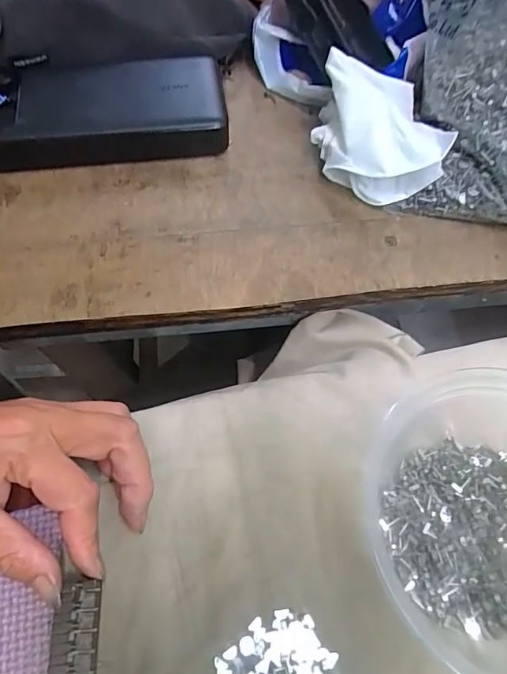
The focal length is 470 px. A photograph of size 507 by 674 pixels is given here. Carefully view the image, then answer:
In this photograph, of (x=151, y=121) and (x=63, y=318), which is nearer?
(x=63, y=318)

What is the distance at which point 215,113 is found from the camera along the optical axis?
11.88 inches

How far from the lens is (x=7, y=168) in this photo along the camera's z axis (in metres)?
0.306

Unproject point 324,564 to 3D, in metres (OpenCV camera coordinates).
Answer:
(0.034, 0.110, 0.221)

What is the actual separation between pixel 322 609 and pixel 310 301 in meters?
0.157

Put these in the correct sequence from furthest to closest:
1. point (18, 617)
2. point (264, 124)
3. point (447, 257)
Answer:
1. point (264, 124)
2. point (447, 257)
3. point (18, 617)

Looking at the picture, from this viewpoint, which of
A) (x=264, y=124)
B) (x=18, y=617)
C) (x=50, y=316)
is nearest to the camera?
(x=18, y=617)

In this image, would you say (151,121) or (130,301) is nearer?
(130,301)

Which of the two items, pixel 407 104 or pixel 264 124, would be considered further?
pixel 264 124

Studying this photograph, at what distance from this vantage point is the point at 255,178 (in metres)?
0.309

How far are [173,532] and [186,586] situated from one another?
2.6 centimetres

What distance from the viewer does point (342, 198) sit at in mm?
303

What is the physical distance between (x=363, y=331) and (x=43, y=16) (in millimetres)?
290

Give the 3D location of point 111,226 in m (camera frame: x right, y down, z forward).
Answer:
(-0.086, -0.067, 0.287)

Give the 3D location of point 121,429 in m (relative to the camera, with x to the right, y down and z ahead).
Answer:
(-0.061, 0.043, 0.215)

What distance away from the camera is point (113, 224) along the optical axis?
28.8 centimetres

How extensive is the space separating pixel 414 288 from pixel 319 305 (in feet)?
0.180

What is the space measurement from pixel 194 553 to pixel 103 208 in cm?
21.0

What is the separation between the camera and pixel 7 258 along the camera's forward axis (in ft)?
0.898

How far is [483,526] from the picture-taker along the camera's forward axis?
0.225 meters

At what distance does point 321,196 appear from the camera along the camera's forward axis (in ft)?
0.986

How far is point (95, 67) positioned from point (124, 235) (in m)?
0.131

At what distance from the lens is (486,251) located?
284 mm
